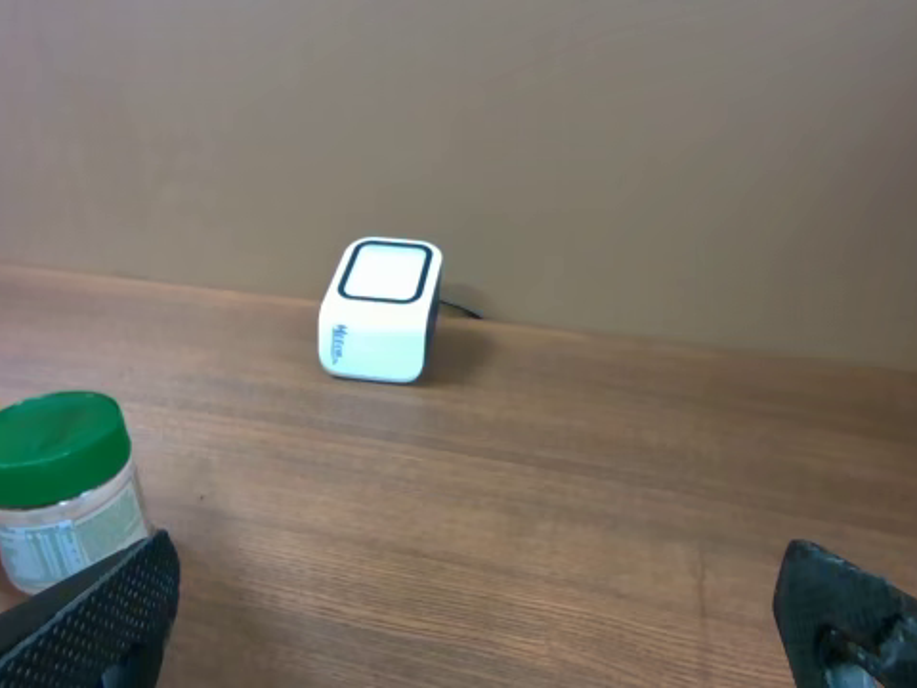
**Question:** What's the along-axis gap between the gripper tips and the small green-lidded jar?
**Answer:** roughly 6.1 in

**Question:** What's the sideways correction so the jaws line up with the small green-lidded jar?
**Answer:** left: 7.5 in

